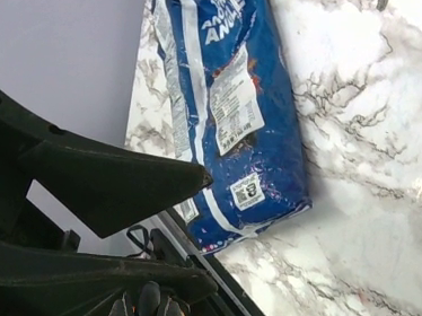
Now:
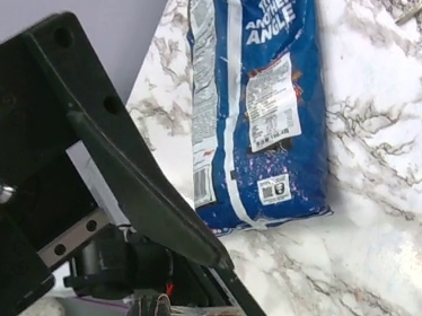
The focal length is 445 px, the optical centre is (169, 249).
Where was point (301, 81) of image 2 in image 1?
[257, 69]
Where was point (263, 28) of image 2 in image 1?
[220, 24]
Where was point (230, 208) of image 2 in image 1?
[213, 219]
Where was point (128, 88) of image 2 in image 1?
[125, 116]
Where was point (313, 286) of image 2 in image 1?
[316, 291]
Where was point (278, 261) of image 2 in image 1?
[278, 268]
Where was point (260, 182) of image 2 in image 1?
[232, 186]
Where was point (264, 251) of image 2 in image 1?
[264, 259]
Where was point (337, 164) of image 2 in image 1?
[315, 149]
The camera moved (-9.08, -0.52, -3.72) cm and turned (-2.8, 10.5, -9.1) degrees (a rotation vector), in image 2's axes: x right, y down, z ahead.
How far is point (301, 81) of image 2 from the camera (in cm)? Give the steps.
Match in image 1: (257, 69)
Lens distortion: small
Corrected for the turn = (257, 69) rotated by (2.8, -10.5, 9.1) degrees = (204, 58)
Parallax in x = 204 - 301 = -97 px
Pixels from centre = 204 - 169 = 35 px
Depth = (focal length × move right - pixels from centre × move ahead) / parallax = (445 × (-9.08) - 35 × (-3.72)) / (-97) = (-4040.6 - (-130.2)) / (-97) = -3910.4 / (-97) = 40.3 cm
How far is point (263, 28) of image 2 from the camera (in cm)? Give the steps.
Match in image 1: (220, 24)
Lens distortion: small
Corrected for the turn = (220, 24) rotated by (2.8, -10.5, 9.1) degrees = (176, 4)
Parallax in x = 176 - 263 = -87 px
Pixels from centre = 176 - 169 = 7 px
Depth = (focal length × move right - pixels from centre × move ahead) / parallax = (445 × (-9.08) - 7 × (-3.72)) / (-87) = (-4040.6 - (-26.04)) / (-87) = -4014.56 / (-87) = 46.1 cm
